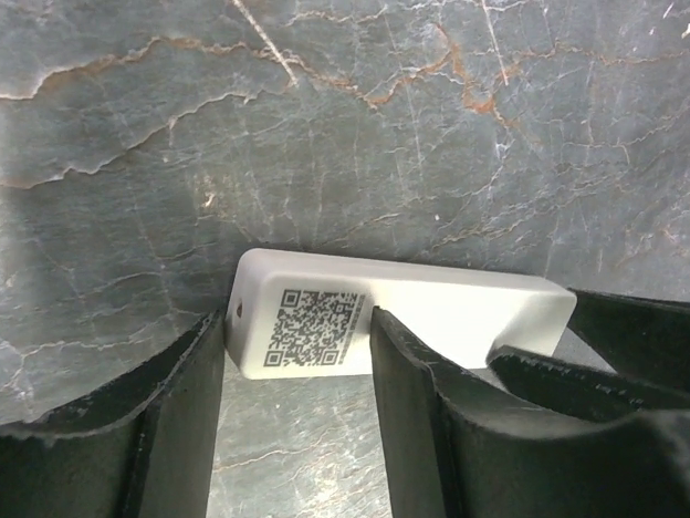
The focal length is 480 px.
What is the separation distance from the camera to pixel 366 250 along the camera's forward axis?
17.3 centimetres

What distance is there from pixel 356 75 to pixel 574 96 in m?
0.11

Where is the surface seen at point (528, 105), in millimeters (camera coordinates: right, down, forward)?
(72, -61, 196)

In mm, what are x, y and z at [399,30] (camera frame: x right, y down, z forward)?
(17, -74, 156)

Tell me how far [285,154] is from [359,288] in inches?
1.85

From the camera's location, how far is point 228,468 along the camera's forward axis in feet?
0.55

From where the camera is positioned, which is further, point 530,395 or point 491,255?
point 491,255

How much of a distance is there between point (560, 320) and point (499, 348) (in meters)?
0.04

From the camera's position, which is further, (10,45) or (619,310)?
(619,310)

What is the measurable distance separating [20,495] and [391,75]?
150 millimetres

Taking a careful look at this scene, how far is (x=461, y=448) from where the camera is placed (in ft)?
0.22

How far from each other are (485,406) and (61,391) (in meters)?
0.12

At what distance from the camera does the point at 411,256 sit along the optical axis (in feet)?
0.61

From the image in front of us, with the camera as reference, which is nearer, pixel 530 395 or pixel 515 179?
pixel 530 395

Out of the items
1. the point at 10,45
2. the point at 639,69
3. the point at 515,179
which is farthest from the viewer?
the point at 639,69

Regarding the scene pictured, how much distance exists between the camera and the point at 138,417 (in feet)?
0.23

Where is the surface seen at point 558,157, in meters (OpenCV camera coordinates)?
(0.092, -0.044, 0.214)

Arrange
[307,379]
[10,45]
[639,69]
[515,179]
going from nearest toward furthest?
[10,45], [307,379], [515,179], [639,69]

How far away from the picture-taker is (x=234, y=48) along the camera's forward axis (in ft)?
0.43

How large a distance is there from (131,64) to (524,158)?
0.15 m

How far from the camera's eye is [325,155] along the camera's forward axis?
6.05 inches

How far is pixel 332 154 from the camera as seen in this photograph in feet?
0.51

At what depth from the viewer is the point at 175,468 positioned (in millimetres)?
82
